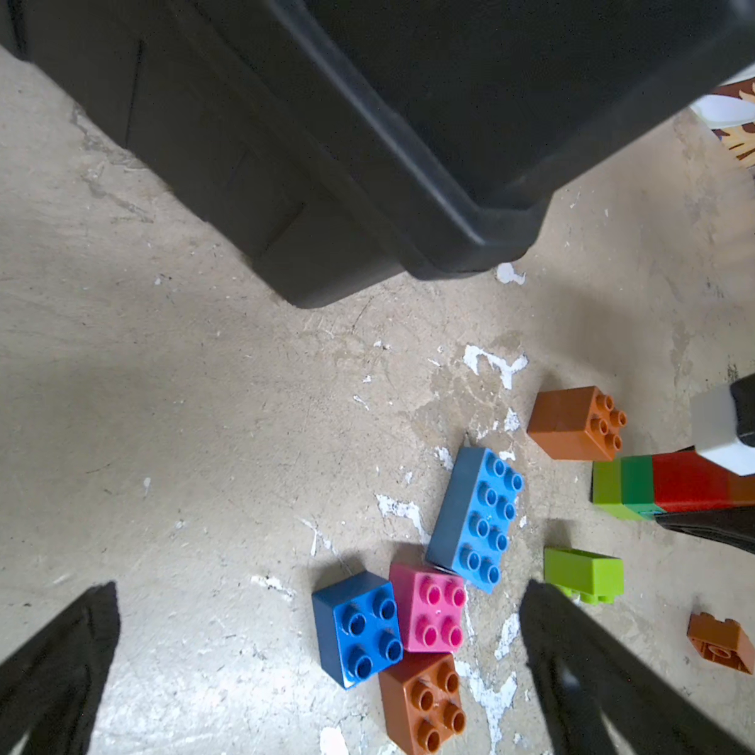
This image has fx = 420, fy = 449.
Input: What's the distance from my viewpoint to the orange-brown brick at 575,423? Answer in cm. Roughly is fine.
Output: 26
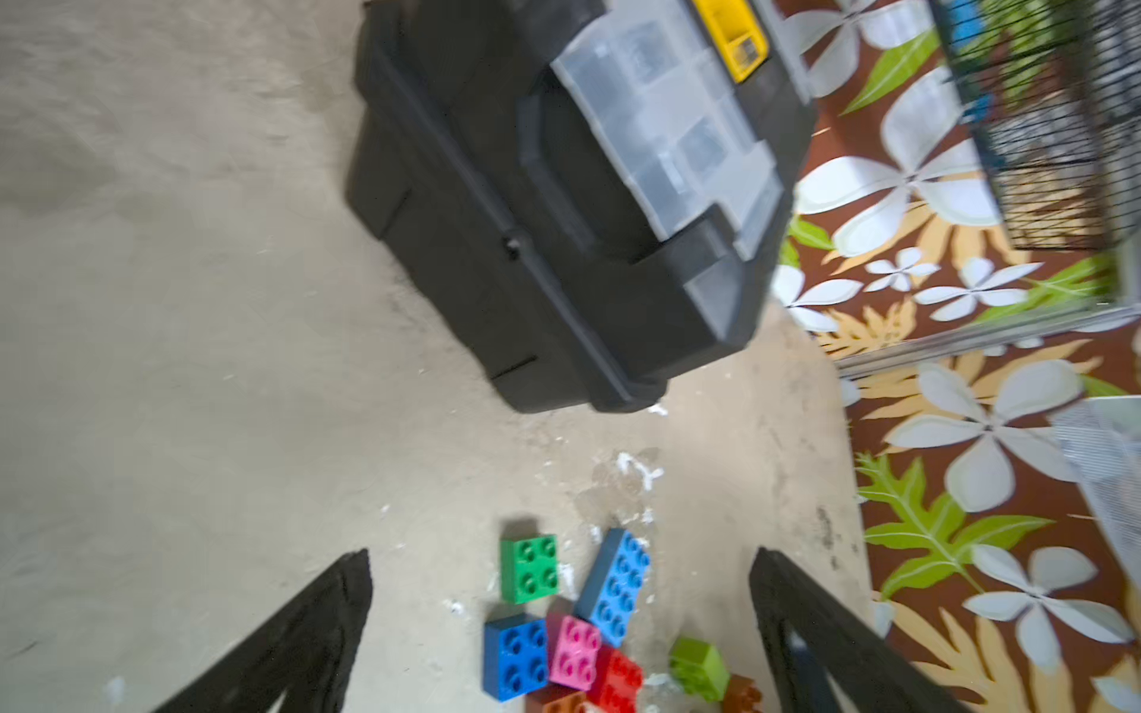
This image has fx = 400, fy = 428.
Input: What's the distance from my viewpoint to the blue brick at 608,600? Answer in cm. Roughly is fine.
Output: 27
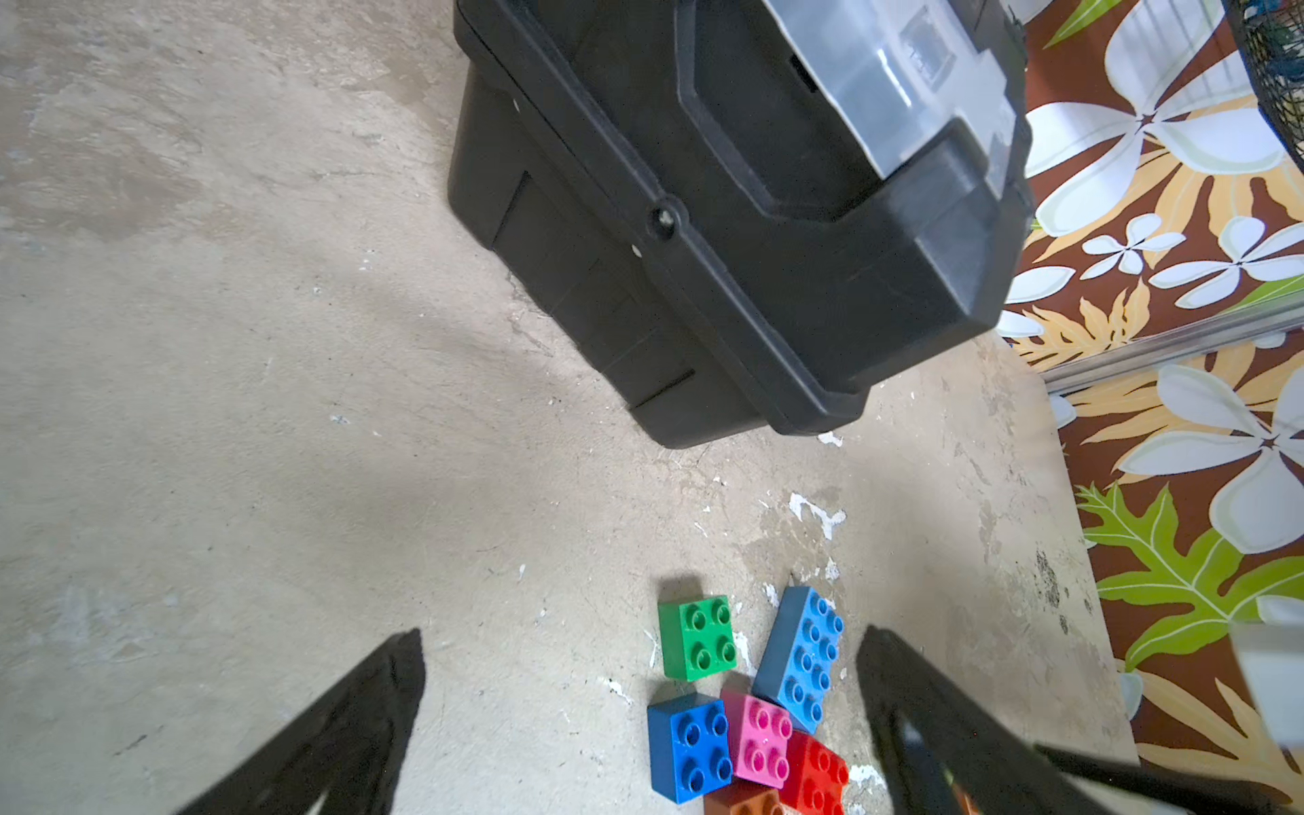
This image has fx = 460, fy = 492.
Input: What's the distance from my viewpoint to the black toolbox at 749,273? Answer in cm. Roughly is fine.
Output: 16
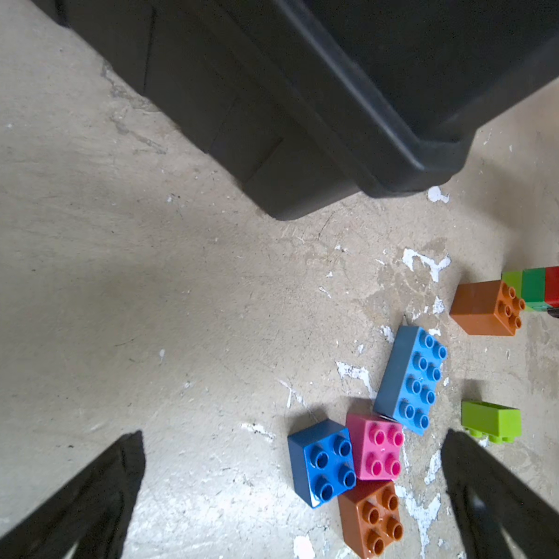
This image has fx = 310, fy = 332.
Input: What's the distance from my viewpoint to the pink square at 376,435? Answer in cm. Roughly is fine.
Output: 20
